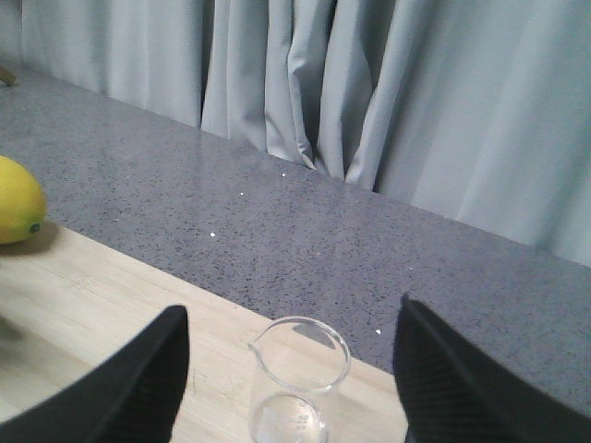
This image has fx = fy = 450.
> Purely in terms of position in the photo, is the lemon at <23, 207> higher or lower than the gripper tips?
higher
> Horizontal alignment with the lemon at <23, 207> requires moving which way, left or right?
left
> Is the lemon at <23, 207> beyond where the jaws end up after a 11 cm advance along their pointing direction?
yep
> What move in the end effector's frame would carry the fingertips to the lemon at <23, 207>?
19.8 cm left, 4.3 cm down, 21.7 cm forward
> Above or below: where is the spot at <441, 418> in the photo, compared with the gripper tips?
below
